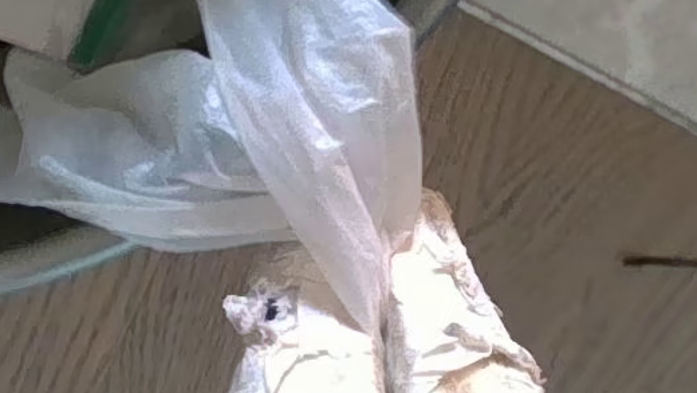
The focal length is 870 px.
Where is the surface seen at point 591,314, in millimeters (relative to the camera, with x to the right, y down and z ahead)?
(133, 66, 481)

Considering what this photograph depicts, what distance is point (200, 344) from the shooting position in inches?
17.45

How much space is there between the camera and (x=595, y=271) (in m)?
0.476

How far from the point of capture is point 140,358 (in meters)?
0.440

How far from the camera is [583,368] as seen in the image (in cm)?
48.5

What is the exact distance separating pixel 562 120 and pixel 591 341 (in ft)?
0.415

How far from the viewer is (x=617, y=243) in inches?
18.68

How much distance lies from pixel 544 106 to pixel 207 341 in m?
0.210

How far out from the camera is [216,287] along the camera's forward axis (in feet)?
1.442

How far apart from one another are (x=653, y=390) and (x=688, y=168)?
0.127 m

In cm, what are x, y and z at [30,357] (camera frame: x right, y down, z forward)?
(-16.6, 8.4, 43.4)

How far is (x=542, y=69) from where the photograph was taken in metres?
0.439

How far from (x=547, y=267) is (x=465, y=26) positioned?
0.138m

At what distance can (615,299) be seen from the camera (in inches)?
18.95

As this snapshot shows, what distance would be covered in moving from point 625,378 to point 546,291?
7.2 centimetres

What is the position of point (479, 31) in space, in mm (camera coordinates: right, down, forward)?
(62, -79, 428)

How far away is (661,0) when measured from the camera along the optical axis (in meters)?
0.436
